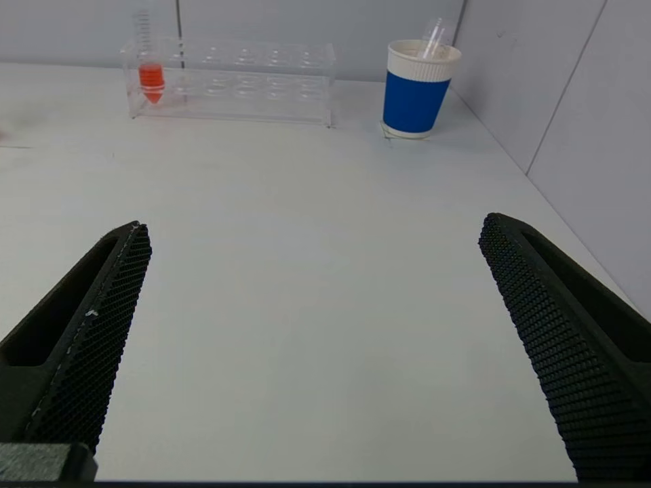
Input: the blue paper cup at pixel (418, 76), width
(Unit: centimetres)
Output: It measures about 6.3 centimetres.
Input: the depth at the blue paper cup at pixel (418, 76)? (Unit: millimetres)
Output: 454 millimetres.
